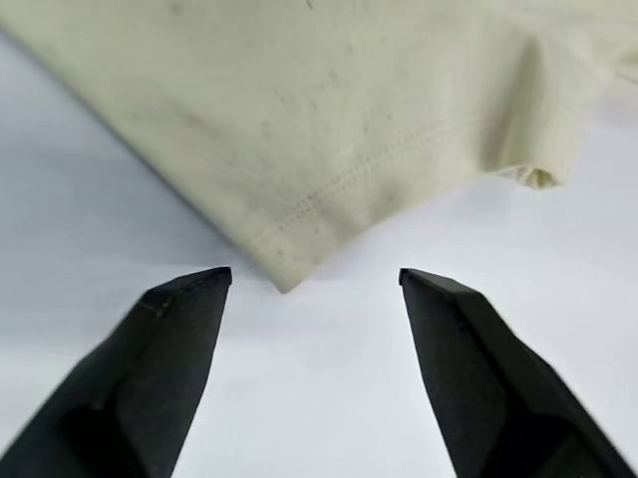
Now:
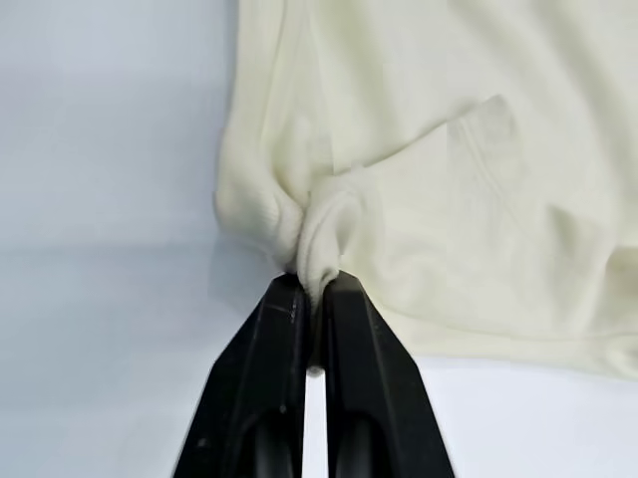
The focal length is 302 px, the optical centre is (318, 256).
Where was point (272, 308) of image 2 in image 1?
on the gripper
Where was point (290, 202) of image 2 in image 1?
moved
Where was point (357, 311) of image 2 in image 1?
on the gripper
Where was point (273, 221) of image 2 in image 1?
moved
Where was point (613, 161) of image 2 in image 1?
out of view
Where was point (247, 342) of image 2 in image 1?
on the gripper
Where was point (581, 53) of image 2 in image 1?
out of view
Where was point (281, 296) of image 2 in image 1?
on the gripper
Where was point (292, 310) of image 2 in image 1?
on the gripper
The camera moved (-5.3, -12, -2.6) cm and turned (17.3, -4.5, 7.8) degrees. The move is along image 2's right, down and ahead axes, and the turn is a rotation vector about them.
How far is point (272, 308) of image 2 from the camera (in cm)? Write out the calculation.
Match in image 1: it moves with the camera, so can't triangulate
Depth by eye ≈ 6.9 cm
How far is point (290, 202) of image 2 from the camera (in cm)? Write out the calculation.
Match in image 1: it moved, so can't triangulate
Depth by eye ≈ 8.3 cm
